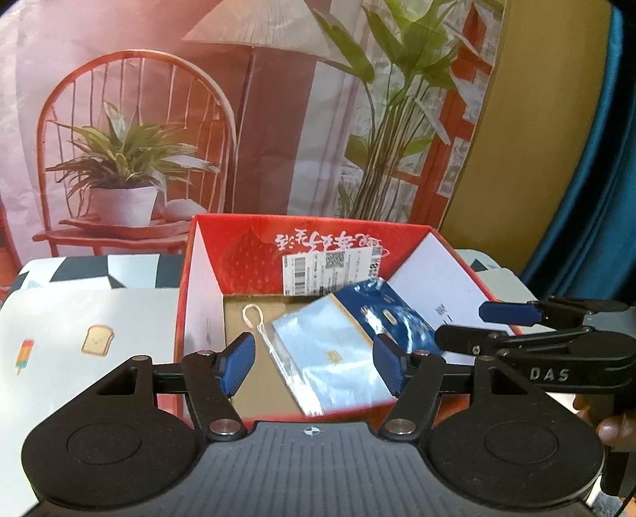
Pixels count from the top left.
From the camera's point of view, which is nearer: pixel (72, 174) or pixel (436, 503)?
pixel (436, 503)
which is nearer, pixel (179, 459) or the shipping label near (330, 271)
pixel (179, 459)
In terms of depth, which comes first from the camera: pixel (322, 288) or the open red cardboard box near (247, 254)?
open red cardboard box near (247, 254)
What is the true 3D distance from the shipping label near (330, 271) to pixel (436, 503) (mm)? Number only.
335
Does pixel (122, 328) appear deeper in the image than pixel (107, 271)? True or false?
False
